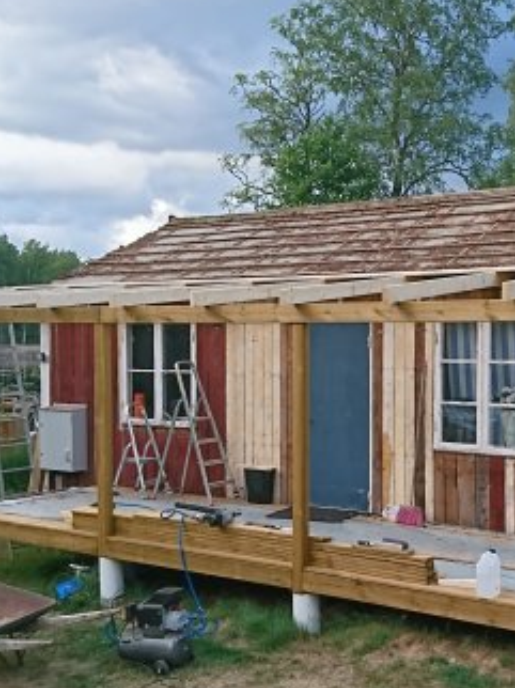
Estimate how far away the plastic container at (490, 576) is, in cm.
573.8
